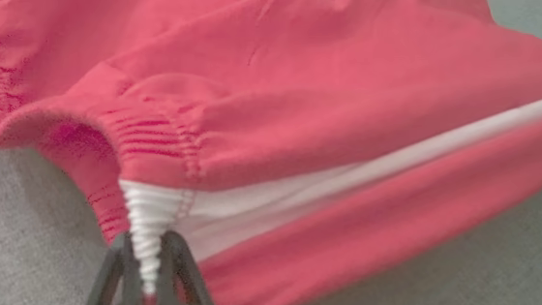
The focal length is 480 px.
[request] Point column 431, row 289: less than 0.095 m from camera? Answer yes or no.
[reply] No
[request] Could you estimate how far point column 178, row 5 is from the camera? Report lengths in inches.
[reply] 9.1 in
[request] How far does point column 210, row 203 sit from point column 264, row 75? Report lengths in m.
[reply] 0.109 m
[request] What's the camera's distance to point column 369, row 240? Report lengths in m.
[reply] 0.147 m
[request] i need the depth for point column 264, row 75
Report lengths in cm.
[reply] 21.3 cm
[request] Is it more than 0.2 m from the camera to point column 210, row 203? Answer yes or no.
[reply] No
